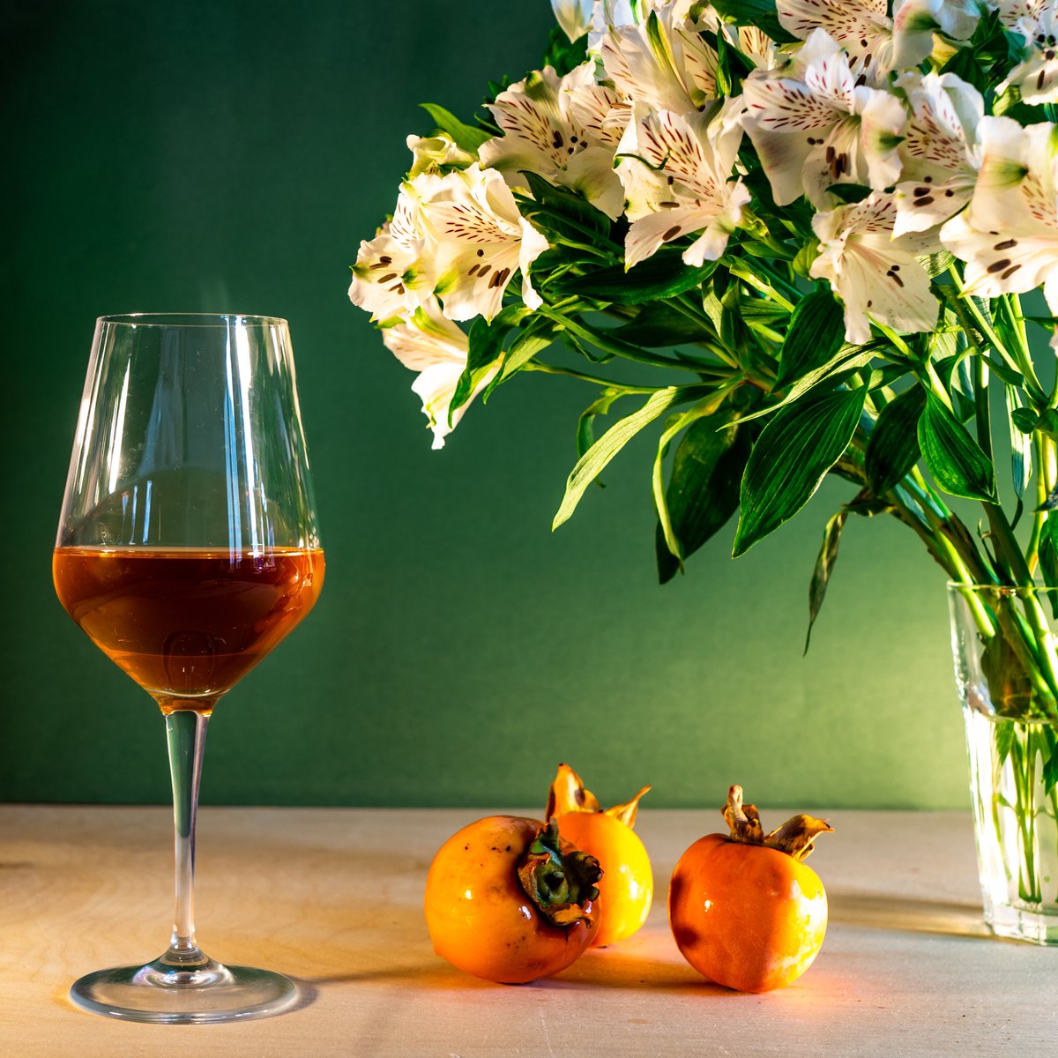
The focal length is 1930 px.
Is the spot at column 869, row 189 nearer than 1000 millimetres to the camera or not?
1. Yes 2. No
1
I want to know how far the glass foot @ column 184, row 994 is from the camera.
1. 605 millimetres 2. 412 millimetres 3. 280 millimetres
1
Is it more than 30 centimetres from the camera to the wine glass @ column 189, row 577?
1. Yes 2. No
1
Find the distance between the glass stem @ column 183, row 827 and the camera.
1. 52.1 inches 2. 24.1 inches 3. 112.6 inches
2
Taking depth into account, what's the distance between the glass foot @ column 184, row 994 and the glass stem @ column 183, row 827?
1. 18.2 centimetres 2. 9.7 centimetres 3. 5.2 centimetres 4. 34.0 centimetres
3
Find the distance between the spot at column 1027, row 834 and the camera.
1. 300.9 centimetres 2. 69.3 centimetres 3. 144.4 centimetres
2
